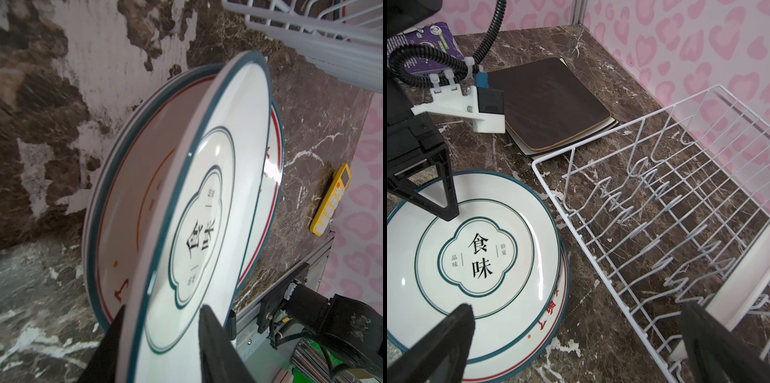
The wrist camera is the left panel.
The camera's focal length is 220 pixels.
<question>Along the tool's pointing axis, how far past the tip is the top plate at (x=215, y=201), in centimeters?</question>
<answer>approximately 5.5cm</answer>
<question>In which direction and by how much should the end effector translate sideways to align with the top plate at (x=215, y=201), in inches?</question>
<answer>1.3in to the right</answer>
